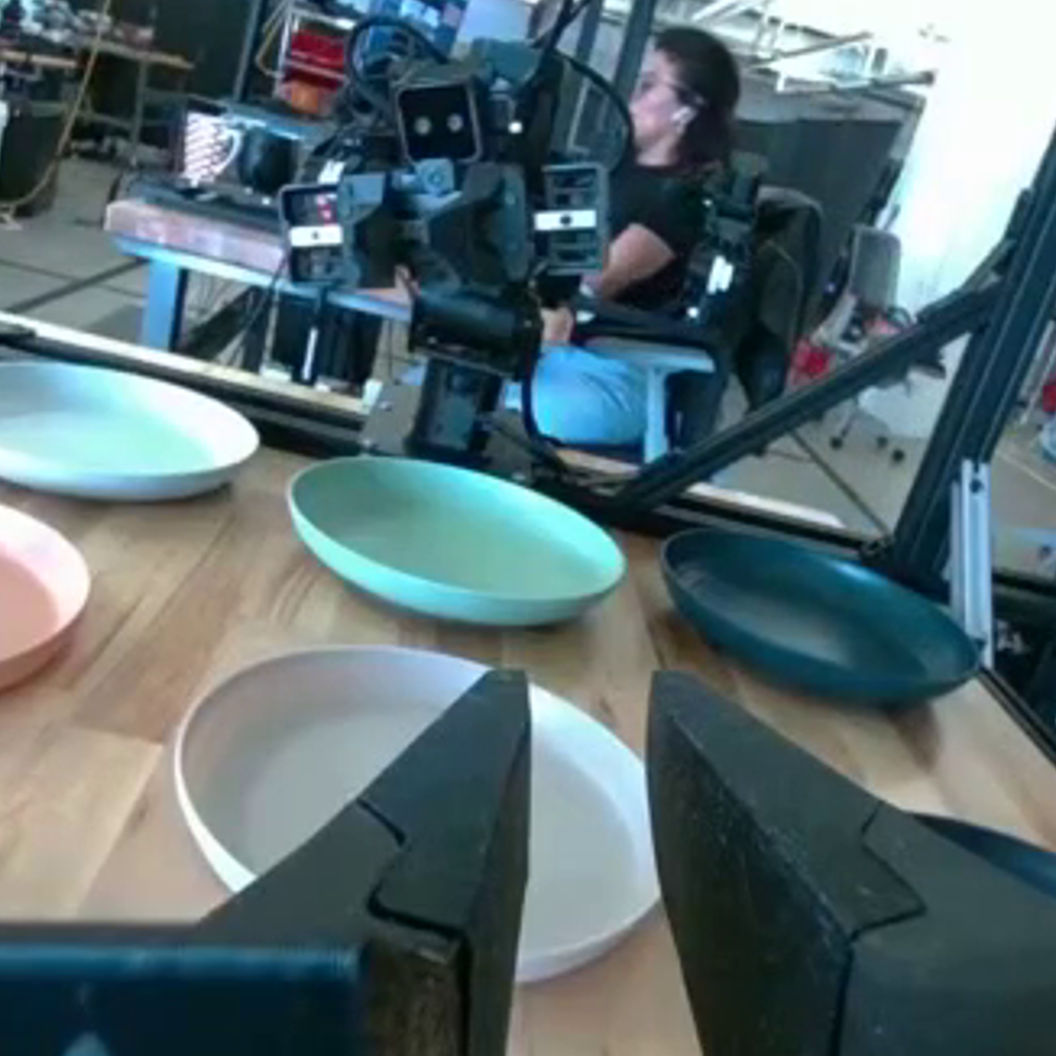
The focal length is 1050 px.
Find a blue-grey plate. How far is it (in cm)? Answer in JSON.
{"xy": [804, 613], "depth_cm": 69.9}
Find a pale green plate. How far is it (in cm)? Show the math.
Position in the image: (458, 545)
Edges: (290, 503), (616, 585)
Apparent span = √((616 - 290)² + (585 - 503)²) = 336 px
True span ≈ 19.2 cm
Depth = focal length × true span / apparent span = 1050 × 19.2 / 336 = 60.0 cm
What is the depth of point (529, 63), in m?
0.617
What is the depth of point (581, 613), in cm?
61.1
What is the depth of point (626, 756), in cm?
43.9
